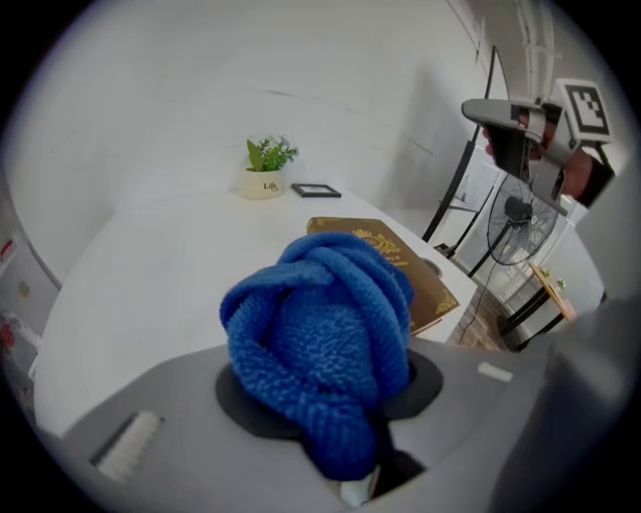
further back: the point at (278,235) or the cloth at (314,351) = The point at (278,235)
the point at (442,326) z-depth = 7.1 inches
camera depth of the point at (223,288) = 7.1 inches
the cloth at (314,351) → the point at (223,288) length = 7.0 inches
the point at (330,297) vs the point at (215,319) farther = The point at (215,319)
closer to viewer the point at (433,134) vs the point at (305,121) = The point at (305,121)
